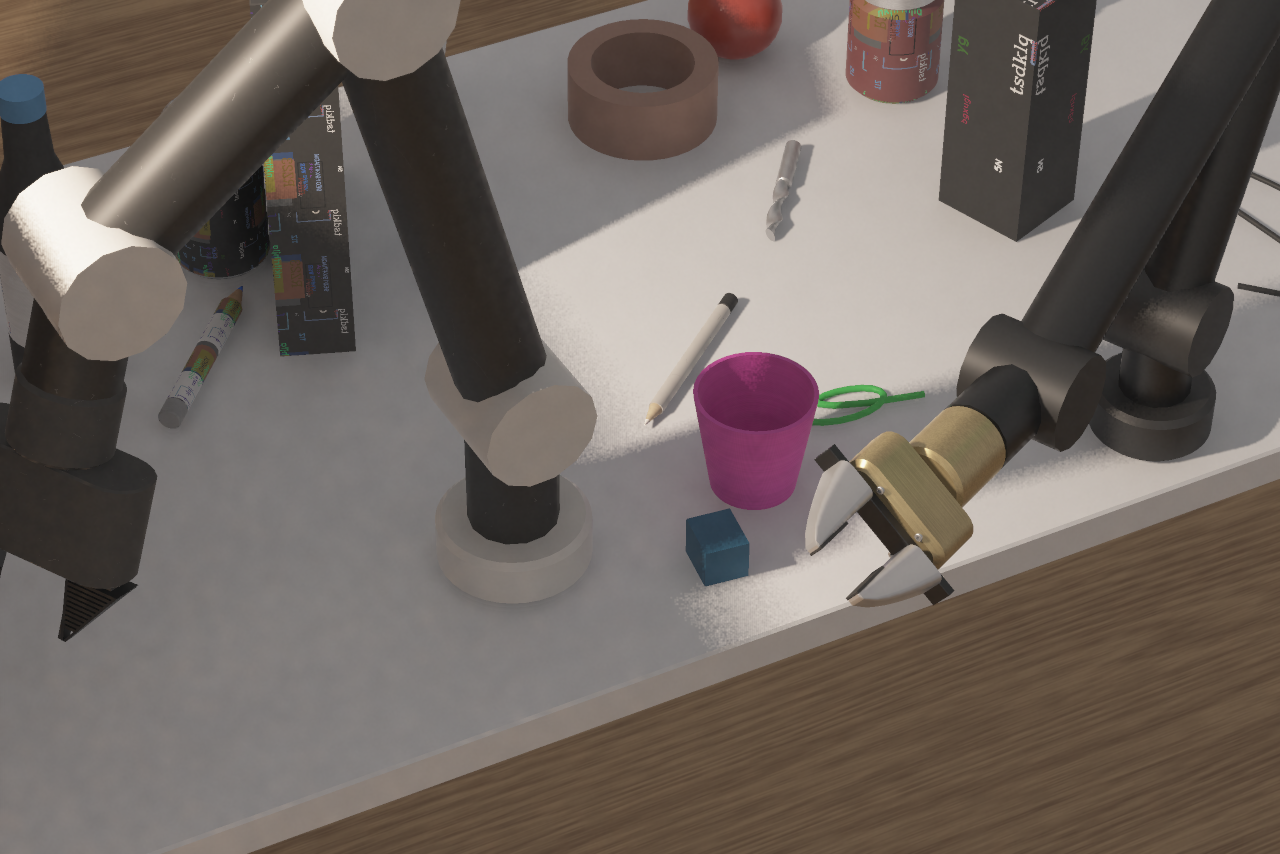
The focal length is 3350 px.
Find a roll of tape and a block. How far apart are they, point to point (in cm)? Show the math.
Roll of tape: at (642, 114), depth ≈ 240.0 cm
Block: at (717, 547), depth ≈ 208.2 cm
Gap across the image ≈ 30.3 cm
Depth gap = 240.0 - 208.2 = 31.8 cm
Straight-line distance = √(gap across the image² + depth gap²) = √(30.3² + 31.8²) = 43.9 cm
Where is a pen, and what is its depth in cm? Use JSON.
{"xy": [691, 356], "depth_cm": 224.7}
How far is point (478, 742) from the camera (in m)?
2.00
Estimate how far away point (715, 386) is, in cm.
214.7
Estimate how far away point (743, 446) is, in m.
2.10
